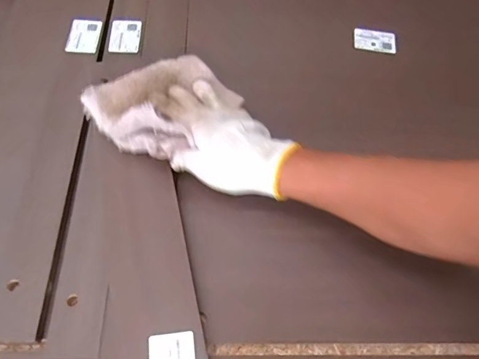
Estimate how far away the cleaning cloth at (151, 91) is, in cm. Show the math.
Edges: (102, 133), (228, 88)
True span ≈ 15.0 cm
Apparent span = √((228 − 102)² + (133 − 88)²) = 134 px
Focal length ≈ 420 px
Depth = focal length × true span / apparent span = 420 × 15.0 / 134 = 47.0 cm
